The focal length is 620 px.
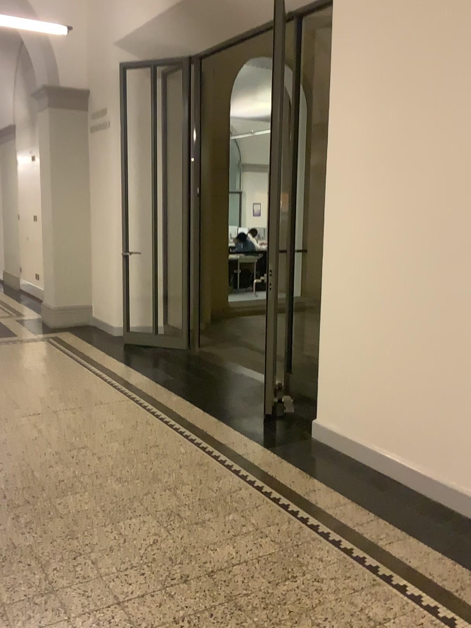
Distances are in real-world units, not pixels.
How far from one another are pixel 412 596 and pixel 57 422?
275cm

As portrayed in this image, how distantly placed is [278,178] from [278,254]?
0.54 m

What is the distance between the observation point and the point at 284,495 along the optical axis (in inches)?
136

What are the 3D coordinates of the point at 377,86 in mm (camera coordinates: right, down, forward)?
(819, -1315, 3551)

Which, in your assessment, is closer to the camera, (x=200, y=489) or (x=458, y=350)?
(x=458, y=350)

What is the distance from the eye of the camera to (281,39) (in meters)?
4.28

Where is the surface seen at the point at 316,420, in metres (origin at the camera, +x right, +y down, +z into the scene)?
(0.56, 0.73, 4.32)

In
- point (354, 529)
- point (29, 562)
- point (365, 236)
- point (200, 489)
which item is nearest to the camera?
point (29, 562)

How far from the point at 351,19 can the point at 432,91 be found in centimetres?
82

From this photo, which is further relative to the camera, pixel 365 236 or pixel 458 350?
pixel 365 236

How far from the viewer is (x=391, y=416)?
367 centimetres

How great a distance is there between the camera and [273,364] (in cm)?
458

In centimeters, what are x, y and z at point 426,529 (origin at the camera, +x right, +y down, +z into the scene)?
(93, 105, 308)

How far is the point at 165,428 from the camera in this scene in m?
4.41

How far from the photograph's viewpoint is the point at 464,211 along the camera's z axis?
3124 mm

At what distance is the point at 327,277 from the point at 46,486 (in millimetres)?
2118

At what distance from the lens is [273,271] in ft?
14.6

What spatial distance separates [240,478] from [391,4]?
9.21 feet

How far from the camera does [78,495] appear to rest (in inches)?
132

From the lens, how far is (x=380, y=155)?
3.59 m

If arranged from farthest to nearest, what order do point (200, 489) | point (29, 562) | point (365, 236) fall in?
point (365, 236) → point (200, 489) → point (29, 562)

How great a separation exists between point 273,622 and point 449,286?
1.85m
